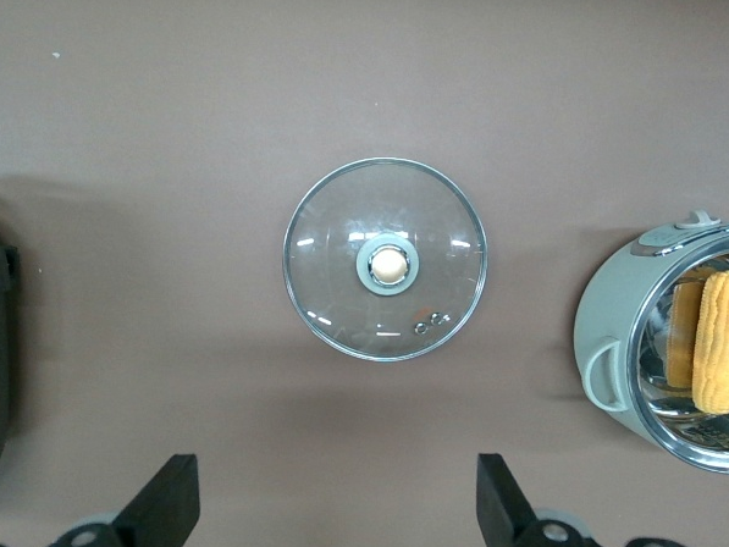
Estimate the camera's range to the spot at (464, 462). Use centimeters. Roughly 58.0 cm.
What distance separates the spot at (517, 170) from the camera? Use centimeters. Roughly 55.2 cm.
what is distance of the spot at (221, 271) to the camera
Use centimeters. Roughly 55.4 cm.
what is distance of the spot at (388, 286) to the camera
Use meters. Roughly 0.549 m.
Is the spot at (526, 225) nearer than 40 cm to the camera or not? No.
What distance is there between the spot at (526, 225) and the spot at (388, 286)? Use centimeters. Roughly 17.9 cm.
